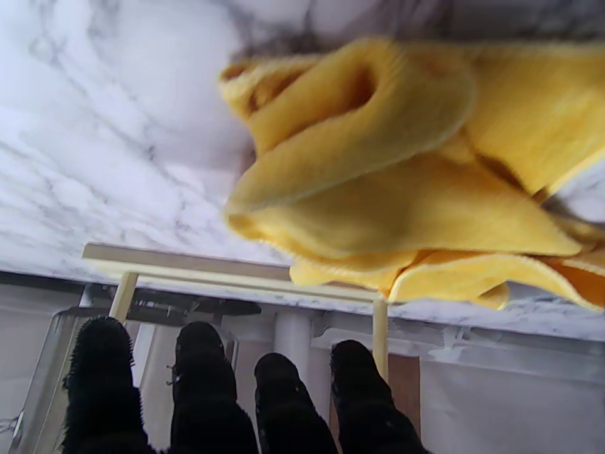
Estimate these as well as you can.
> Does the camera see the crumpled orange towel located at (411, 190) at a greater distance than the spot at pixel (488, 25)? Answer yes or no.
yes
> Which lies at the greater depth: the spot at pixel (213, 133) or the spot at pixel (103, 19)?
spot at pixel (213, 133)
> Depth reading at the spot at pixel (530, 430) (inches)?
23.7
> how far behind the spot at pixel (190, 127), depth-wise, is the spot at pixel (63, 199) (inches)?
3.2
